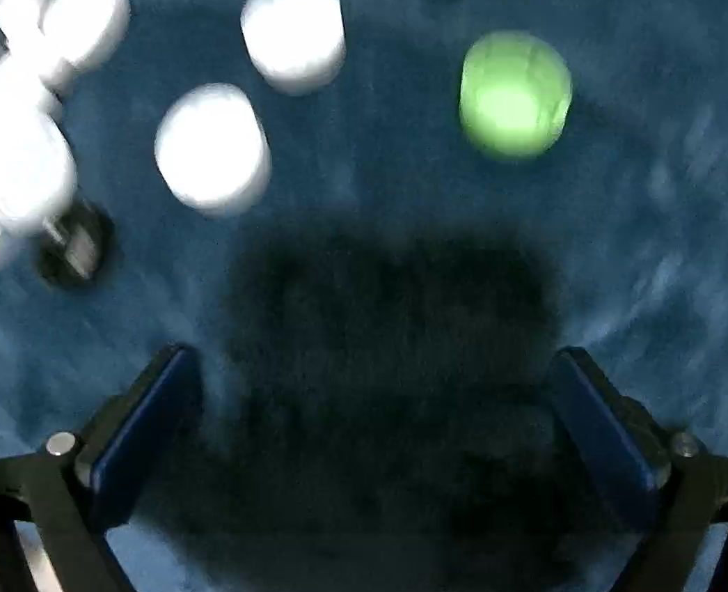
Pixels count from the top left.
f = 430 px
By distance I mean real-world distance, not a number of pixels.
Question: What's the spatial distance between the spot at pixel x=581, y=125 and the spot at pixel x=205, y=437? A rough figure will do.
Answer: 14 cm

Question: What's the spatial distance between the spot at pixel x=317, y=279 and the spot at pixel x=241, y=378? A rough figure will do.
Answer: 3 cm

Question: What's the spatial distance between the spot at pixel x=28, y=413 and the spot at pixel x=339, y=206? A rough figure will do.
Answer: 13 cm

